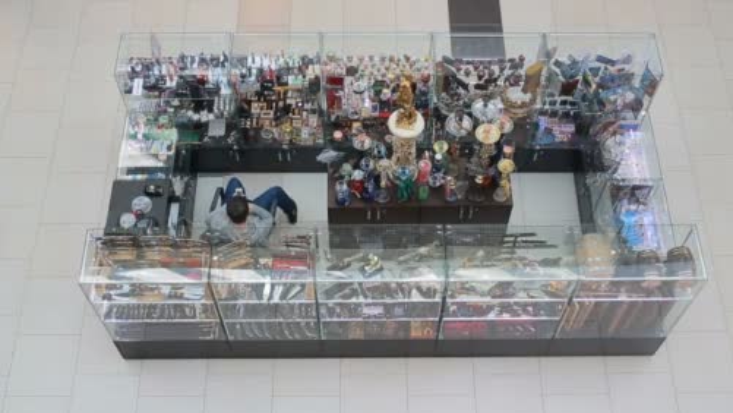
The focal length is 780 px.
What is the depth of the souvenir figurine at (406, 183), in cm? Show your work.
Endpoints: (406, 166), (403, 201)
True size ~ 30.1 cm
Size in pixels = sqrt((406 - 403)**2 + (201 - 166)**2) = 35 px
Distance from the camera = focal length * true size / size in pixels = 780 * 30.1 / 35 = 670.8 cm
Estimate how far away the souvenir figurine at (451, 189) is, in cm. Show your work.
Endpoints: (449, 175), (451, 202)
True size ~ 23.4 cm
Size in pixels = sqrt((451 - 449)**2 + (202 - 175)**2) = 27 px
Distance from the camera = focal length * true size / size in pixels = 780 * 23.4 / 27 = 676.0 cm
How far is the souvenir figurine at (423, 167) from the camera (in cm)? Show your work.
Endpoints: (426, 150), (422, 184)
True size ~ 29.1 cm
Size in pixels = sqrt((426 - 422)**2 + (184 - 150)**2) = 34 px
Distance from the camera = focal length * true size / size in pixels = 780 * 29.1 / 34 = 667.6 cm
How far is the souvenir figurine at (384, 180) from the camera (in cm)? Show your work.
Endpoints: (384, 157), (384, 203)
True size ~ 39.2 cm
Size in pixels = 203 - 157 = 46 px
Distance from the camera = focal length * true size / size in pixels = 780 * 39.2 / 46 = 664.7 cm
